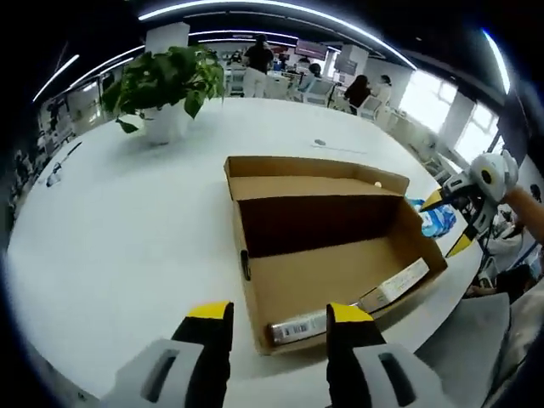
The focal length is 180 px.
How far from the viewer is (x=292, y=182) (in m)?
0.292

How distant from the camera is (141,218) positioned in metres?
0.246

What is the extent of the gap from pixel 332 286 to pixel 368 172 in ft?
0.881

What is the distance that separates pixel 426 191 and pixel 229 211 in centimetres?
69.8

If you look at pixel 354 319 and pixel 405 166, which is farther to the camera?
pixel 405 166

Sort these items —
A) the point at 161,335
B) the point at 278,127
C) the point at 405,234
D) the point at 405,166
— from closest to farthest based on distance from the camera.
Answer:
the point at 161,335 < the point at 405,234 < the point at 278,127 < the point at 405,166

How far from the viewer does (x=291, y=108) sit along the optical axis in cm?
77.1

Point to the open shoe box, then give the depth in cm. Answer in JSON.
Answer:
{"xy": [327, 246], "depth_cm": 27.6}

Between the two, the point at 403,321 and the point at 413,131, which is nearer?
the point at 403,321

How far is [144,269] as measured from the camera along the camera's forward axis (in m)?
0.197

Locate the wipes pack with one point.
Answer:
(438, 218)

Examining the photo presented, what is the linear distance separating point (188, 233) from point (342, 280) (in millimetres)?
243

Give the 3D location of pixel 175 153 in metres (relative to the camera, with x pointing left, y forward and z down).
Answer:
(0.269, 0.379, -0.175)

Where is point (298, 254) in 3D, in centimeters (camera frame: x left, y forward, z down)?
(-2.7, 25.8, 4.8)

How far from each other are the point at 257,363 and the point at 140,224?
0.907 ft

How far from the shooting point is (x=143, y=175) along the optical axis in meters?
0.312

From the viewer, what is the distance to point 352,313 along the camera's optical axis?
0.299 feet

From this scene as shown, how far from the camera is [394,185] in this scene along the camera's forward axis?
293 millimetres

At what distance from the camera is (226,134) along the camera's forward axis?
470 millimetres
